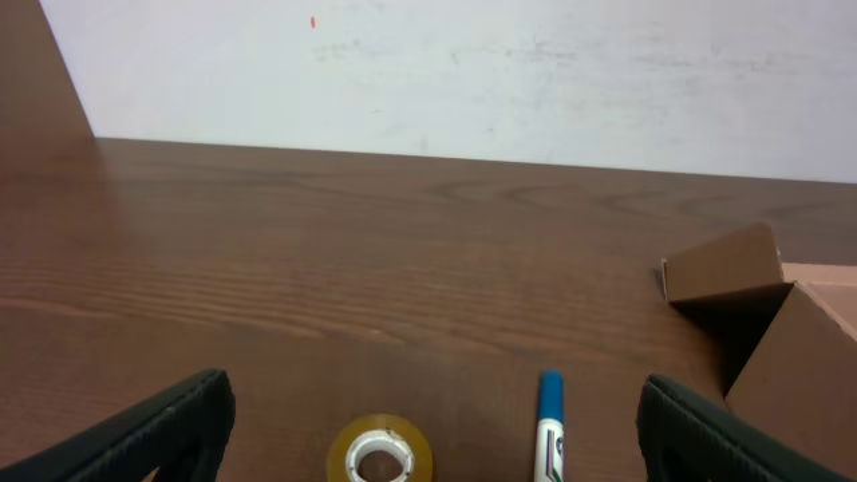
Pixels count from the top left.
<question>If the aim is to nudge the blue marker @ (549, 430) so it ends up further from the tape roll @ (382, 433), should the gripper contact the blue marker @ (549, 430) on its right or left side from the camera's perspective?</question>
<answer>left</answer>
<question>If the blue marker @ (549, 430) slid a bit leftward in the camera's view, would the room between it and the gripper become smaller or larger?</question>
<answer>smaller</answer>
